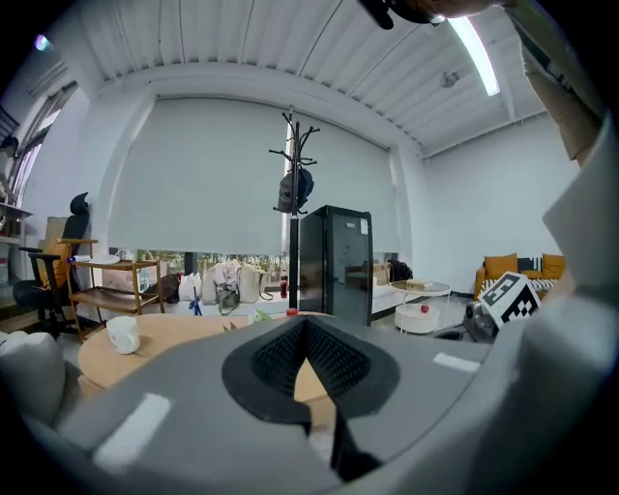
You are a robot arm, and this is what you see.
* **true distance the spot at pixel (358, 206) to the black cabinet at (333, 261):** 117.3 cm
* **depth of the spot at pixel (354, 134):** 183.8 cm
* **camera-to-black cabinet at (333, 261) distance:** 83.3 cm
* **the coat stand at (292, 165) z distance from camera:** 88.0 cm
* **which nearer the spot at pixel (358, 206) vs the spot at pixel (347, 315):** The spot at pixel (347, 315)
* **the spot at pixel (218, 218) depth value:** 113.6 cm
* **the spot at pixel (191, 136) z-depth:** 102.6 cm
